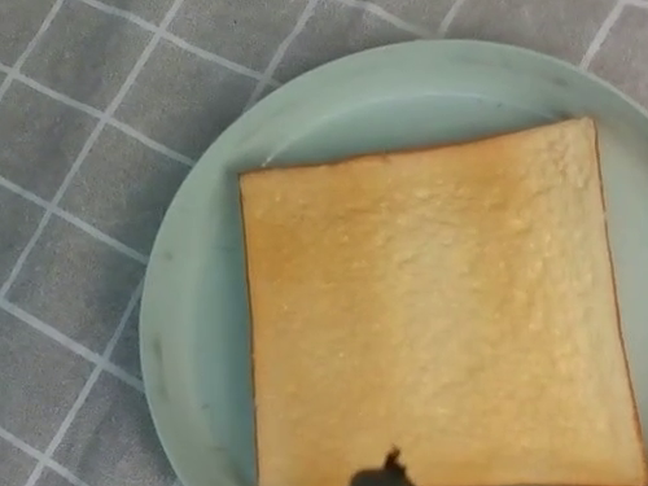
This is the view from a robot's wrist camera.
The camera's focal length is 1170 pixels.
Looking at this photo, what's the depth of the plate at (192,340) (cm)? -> roughly 40.3 cm
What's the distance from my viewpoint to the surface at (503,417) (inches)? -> roughly 14.2 in
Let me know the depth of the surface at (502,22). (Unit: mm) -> roughly 422 mm
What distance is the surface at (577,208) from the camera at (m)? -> roughly 0.375 m
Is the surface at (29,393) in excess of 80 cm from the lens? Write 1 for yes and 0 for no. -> 0
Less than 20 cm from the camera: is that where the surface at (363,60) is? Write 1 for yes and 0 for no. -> 0
